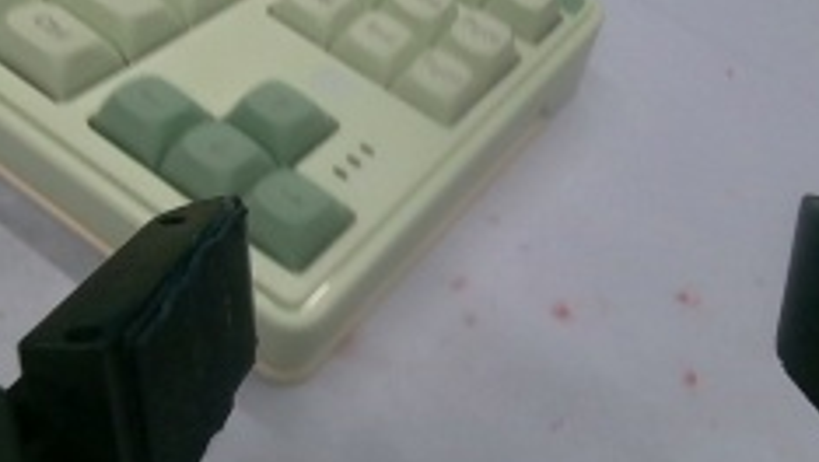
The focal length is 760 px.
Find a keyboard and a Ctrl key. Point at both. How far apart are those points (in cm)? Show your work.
Keyboard: at (173, 5), depth ≈ 18.4 cm
Ctrl key: at (47, 47), depth ≈ 16.1 cm
Offset across the image ≈ 2.4 cm
Depth offset = 18.4 − 16.1 = 2.3 cm
Distance = √(offset across the image² + depth offset²) = √(2.4² + 2.3²) = 3.3 cm
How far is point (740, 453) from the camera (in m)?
0.184
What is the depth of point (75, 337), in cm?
6.7
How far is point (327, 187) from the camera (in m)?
0.167
